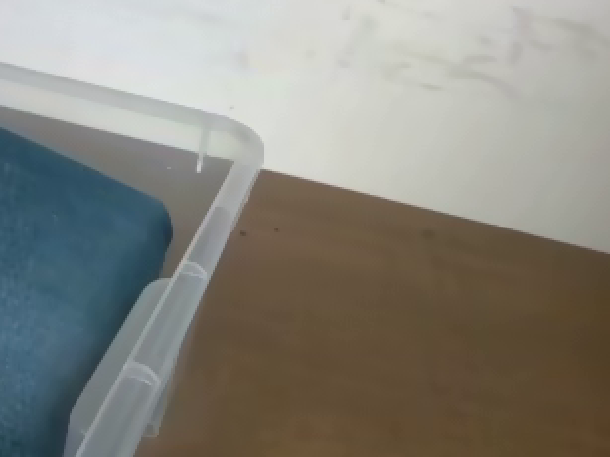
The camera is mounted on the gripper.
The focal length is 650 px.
Estimate the camera's range to the point at (10,372). The scene depth at the point at (10,372) is 21.2 centimetres.
The point at (10,372) from the point at (326,155), distance? The distance separating the point at (10,372) and the point at (326,155) is roughly 44.5 centimetres.
Give the depth of the point at (76,0) relative to the camera. The photo places the point at (76,0) at a depth of 57.3 centimetres.
